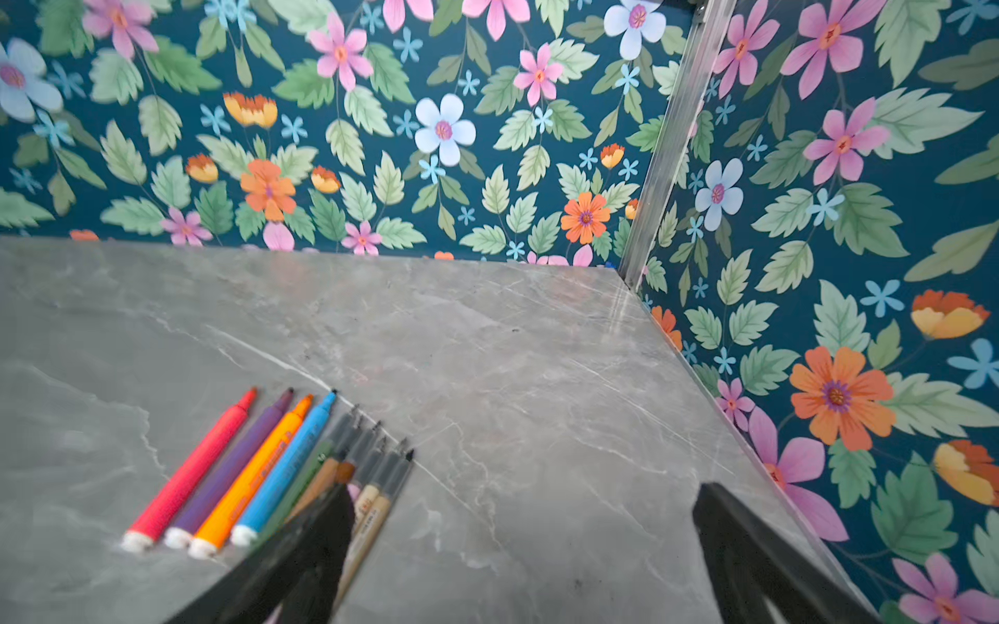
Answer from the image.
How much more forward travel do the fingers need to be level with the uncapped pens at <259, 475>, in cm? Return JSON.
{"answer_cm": 10.9}
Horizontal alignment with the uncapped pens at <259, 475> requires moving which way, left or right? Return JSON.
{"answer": "left"}
